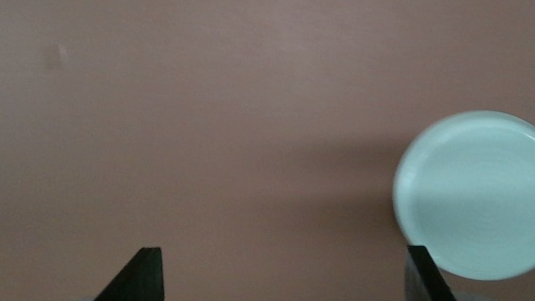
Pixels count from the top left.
Prompt: distance from fingertips to the plate located at [483, 193], in cm?
Response: 29.7 cm

